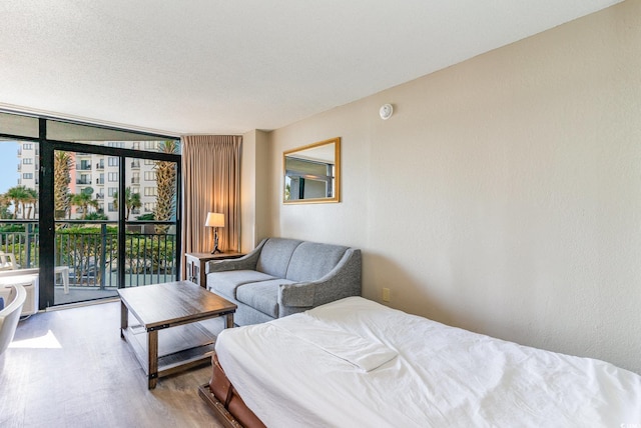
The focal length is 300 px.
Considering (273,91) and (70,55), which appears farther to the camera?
(273,91)

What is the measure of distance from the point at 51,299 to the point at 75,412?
2544 millimetres

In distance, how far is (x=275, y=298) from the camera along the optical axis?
2570 mm

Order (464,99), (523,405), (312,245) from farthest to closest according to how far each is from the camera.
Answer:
(312,245) → (464,99) → (523,405)

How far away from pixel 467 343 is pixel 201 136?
4.17 metres

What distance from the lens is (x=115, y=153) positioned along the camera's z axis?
3.93m

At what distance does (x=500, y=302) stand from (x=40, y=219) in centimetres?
480

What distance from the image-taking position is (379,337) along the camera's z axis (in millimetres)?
1788

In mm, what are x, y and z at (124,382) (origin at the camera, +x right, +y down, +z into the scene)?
(-1380, 1189, 2086)

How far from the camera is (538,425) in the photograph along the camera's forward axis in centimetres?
104

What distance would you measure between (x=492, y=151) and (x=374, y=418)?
1.84 metres

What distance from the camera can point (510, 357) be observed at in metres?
1.51

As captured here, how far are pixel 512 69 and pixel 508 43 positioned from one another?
0.57 ft

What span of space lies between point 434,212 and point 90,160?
4.24 meters

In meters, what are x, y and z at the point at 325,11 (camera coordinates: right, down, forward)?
(0.03, -1.14, 1.67)

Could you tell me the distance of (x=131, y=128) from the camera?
3.97 metres

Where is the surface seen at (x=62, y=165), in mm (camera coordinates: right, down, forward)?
(-3208, -604, 3682)

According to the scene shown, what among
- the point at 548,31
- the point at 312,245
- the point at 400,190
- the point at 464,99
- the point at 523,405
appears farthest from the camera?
the point at 312,245

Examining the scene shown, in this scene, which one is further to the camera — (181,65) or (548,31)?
(181,65)

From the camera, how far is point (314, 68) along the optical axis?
7.70 ft

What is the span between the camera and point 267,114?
3482 millimetres

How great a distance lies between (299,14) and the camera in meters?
1.70
